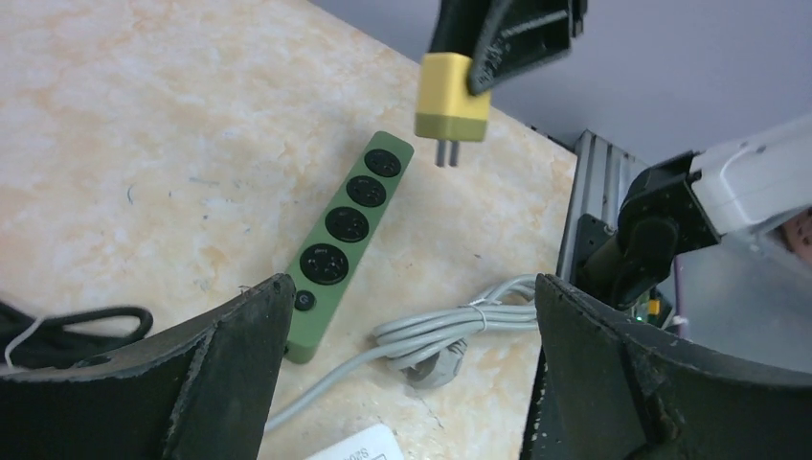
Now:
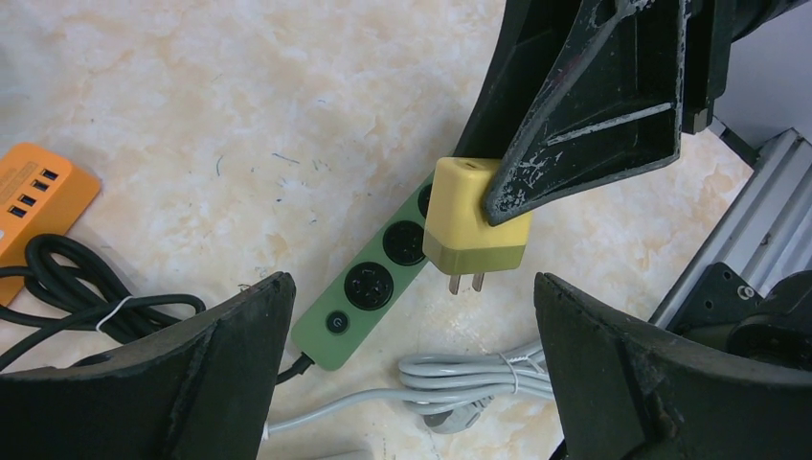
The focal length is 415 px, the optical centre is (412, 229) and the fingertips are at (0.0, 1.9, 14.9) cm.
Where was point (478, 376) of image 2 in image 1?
[450, 316]
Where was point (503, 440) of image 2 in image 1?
[488, 386]
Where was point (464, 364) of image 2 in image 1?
[436, 309]
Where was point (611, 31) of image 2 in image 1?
out of view
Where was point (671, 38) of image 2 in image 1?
out of view
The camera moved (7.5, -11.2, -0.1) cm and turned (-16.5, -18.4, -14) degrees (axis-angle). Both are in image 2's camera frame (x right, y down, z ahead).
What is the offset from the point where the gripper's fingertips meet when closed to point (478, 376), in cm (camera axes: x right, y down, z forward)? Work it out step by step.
Same point in image 1: (450, 316)
Lens distortion: small
With the camera's turn undone = (450, 316) rotated by (16.5, 18.4, 14) degrees = (581, 221)
Parallax in y = 221 - 376 = -155 px
Pixels from centre = 221 - 229 = -8 px
Depth = (focal length * move down - pixels from centre * move ahead) / parallax = (415 * (-11.2) - (-8) * (-0.1)) / (-155) = (-4648 - 0.8) / (-155) = -4648.8 / (-155) = 30.0 cm
Right of the camera = (x - centre x) * depth / focal length = (478 - 412) * 30.0 / 415 = 4.8 cm
Down from the camera = (y - centre y) * depth / focal length = (376 - 229) * 30.0 / 415 = 10.6 cm
Offset = (right, down, depth) - fingertips = (4.8, 10.6, 30.0) - (0.0, 1.9, 14.9) = (4.8, 8.7, 15.1) cm
Would closing now pinch that exact spot? no
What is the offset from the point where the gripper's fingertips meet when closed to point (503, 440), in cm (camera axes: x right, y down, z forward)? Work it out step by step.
Same point in image 1: (488, 386)
Lens distortion: small
With the camera's turn undone = (488, 386) rotated by (16.5, 18.4, 14) degrees = (599, 299)
Parallax in y = 299 - 440 = -141 px
Pixels from centre = 299 - 229 = 70 px
Depth = (focal length * move down - pixels from centre * move ahead) / parallax = (415 * (-11.2) - 70 * (-0.1)) / (-141) = (-4648 - (-7)) / (-141) = -4641 / (-141) = 32.9 cm
Right of the camera = (x - centre x) * depth / focal length = (503 - 412) * 32.9 / 415 = 7.2 cm
Down from the camera = (y - centre y) * depth / focal length = (440 - 229) * 32.9 / 415 = 16.7 cm
Offset = (right, down, depth) - fingertips = (7.2, 16.7, 32.9) - (0.0, 1.9, 14.9) = (7.2, 14.8, 18.0) cm
Would closing now pinch that exact spot? no
